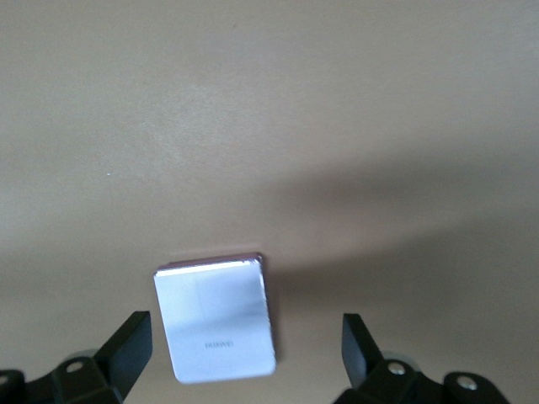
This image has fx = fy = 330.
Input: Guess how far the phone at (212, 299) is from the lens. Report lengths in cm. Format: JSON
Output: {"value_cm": 22.2}
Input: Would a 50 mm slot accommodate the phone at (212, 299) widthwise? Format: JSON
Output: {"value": false}
